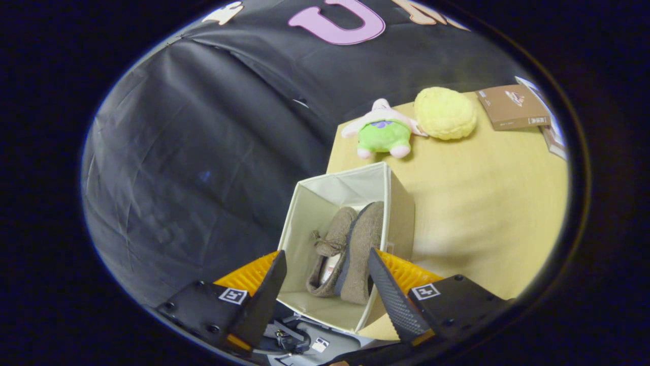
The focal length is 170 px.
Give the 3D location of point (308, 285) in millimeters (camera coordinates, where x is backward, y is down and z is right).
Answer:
(-301, 236, -44)

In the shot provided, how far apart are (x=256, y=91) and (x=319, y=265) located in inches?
31.04

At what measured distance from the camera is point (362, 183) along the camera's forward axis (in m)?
0.302

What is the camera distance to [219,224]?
55.6 cm

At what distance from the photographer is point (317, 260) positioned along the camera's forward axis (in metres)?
0.352

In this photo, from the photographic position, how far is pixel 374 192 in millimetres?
324

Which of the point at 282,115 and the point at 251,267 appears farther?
the point at 282,115

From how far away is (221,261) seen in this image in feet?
1.789

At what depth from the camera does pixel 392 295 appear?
0.078m

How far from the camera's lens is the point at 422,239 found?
11.02 inches

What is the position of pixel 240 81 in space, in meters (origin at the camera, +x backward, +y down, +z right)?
(-0.502, -0.541, -0.384)

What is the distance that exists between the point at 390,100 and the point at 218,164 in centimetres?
78.2

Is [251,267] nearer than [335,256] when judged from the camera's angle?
Yes

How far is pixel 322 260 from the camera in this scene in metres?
0.353

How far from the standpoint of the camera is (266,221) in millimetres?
716

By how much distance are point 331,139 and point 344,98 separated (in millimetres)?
277

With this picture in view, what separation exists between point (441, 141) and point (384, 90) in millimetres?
397

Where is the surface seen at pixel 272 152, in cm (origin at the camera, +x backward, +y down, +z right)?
(-72.0, -19.3, -25.9)

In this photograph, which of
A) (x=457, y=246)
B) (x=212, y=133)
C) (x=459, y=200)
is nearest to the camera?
(x=457, y=246)

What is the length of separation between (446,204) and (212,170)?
0.751 meters

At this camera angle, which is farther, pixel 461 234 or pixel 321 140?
pixel 321 140

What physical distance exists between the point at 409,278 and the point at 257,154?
72.5 centimetres

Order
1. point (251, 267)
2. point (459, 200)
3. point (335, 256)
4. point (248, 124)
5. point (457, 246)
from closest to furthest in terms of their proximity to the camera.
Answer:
point (251, 267), point (457, 246), point (459, 200), point (335, 256), point (248, 124)
